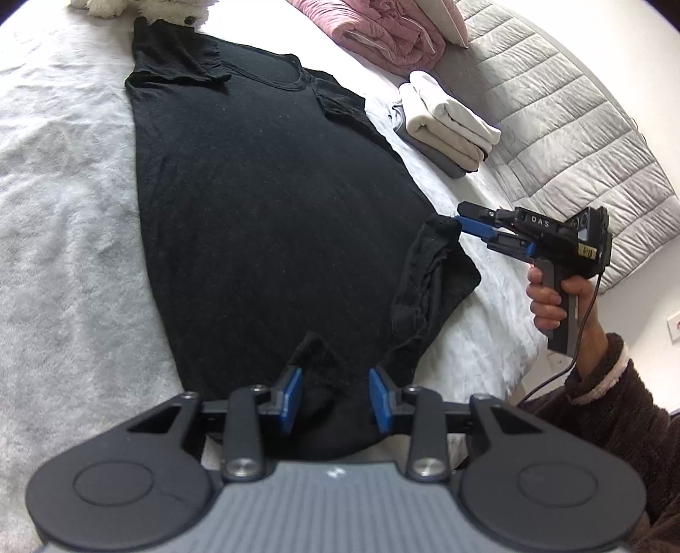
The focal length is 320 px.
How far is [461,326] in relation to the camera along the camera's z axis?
0.315m

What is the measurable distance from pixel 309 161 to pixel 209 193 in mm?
123

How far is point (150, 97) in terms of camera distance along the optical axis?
0.191 metres

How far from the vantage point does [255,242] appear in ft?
0.634

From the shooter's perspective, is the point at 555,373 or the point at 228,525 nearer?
the point at 228,525

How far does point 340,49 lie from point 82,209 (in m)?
0.941

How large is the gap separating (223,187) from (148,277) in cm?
8.8

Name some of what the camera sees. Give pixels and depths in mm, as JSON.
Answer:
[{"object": "black shirt", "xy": [264, 204], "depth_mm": 214}]

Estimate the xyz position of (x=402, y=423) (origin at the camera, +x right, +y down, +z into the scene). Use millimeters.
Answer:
(22, 40, 97)

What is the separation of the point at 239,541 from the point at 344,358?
0.507 feet

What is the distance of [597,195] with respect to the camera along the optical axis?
28.70 inches

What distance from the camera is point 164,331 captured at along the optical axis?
13.7 centimetres

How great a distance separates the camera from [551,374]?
1.018 metres

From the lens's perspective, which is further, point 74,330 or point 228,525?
point 74,330

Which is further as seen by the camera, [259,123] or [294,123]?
[294,123]

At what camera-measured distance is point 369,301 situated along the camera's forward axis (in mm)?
233

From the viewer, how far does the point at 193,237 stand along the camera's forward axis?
16.6 cm

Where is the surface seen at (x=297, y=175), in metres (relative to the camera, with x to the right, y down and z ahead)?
(-0.032, -0.107, 0.257)
